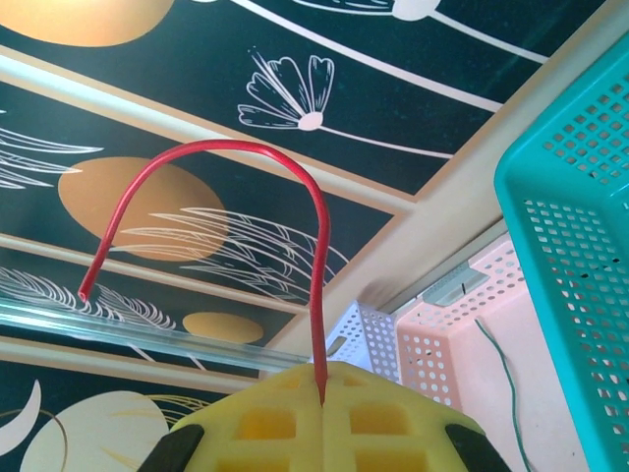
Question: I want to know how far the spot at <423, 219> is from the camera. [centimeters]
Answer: 53.3 centimeters.

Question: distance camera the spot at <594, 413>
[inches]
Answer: 9.6 inches.

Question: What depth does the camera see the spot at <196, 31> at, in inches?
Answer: 13.3 inches.

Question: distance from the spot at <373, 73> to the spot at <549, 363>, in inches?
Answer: 13.1 inches.

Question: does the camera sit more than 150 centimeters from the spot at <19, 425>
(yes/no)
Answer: No.

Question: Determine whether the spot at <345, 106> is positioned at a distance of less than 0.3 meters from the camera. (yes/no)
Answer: No.

